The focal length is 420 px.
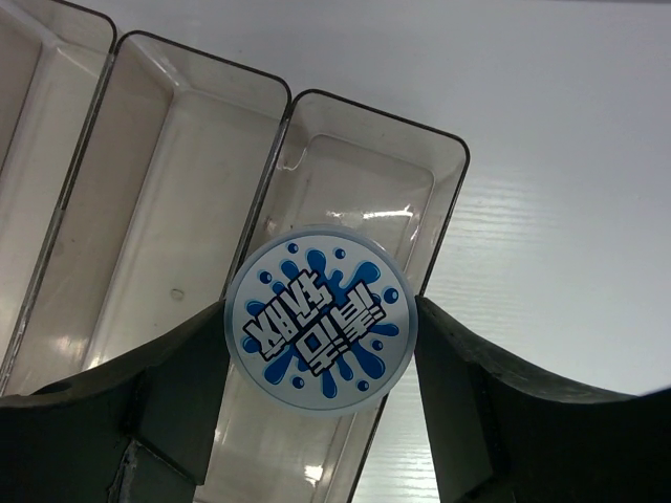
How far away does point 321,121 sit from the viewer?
0.206m

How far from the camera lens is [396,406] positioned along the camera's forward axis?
0.234m

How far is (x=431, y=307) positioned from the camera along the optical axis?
0.131 m

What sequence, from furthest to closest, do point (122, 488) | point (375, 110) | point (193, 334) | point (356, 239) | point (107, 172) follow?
1. point (107, 172)
2. point (375, 110)
3. point (356, 239)
4. point (193, 334)
5. point (122, 488)

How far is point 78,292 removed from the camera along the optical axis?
205 millimetres

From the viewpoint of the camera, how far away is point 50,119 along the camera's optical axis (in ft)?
0.768

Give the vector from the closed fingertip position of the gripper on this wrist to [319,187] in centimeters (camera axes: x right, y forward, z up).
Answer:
(-0.5, 8.3, 5.7)

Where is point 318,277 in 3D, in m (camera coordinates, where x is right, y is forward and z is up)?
(-0.006, 0.132, -0.007)

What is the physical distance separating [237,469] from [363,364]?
14.8 centimetres

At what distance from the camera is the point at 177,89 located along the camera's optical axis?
228 mm

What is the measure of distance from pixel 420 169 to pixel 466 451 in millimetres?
171

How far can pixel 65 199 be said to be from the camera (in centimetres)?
17.3

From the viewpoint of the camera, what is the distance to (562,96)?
234mm

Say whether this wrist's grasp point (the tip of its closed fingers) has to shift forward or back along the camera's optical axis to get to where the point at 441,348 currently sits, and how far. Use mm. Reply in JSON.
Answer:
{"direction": "back", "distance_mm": 45}

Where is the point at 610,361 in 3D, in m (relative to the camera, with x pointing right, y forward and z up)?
(0.156, 0.234, -0.061)

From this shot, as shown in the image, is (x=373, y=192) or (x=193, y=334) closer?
(x=193, y=334)

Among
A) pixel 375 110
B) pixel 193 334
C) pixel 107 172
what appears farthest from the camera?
pixel 107 172

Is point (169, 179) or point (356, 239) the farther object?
point (169, 179)

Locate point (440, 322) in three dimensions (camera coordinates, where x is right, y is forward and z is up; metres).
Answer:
(0.029, 0.116, -0.019)

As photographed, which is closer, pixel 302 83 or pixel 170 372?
pixel 170 372

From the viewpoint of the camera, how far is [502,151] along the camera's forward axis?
0.234 metres

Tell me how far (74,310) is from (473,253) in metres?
0.214

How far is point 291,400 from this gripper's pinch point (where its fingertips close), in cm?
3.3

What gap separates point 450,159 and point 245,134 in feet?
0.373

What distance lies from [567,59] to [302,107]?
0.534 ft

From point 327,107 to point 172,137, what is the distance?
0.101 m

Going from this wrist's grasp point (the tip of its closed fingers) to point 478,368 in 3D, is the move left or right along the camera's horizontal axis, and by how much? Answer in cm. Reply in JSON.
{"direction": "right", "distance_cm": 3.4}
